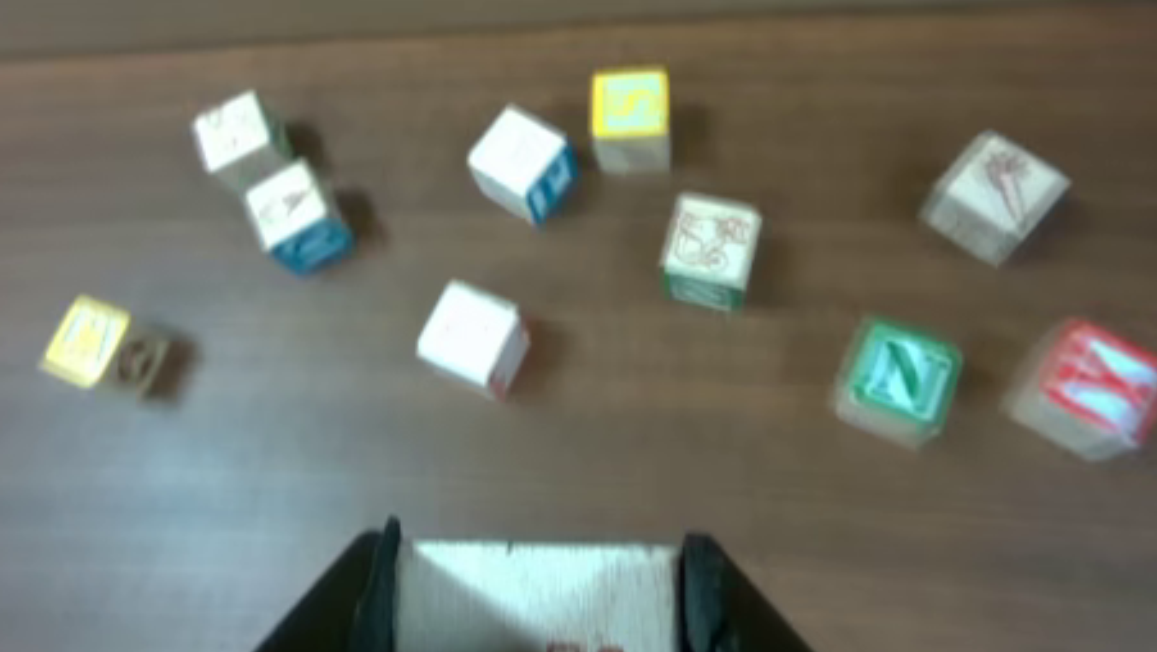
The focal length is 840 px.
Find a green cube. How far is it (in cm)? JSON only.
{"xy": [901, 368], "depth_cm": 27.8}
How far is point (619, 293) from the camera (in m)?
0.337
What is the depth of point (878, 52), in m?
0.359
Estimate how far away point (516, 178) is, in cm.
33.1
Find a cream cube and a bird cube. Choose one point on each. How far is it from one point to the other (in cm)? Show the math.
Cream cube: pixel (475, 337), depth ≈ 30.8 cm
Bird cube: pixel (999, 188), depth ≈ 29.5 cm
Offset across the image ≈ 19.5 cm
Depth offset = 30.8 - 29.5 = 1.3 cm
Total distance = √(offset across the image² + depth offset²) = √(19.5² + 1.3²) = 19.5 cm
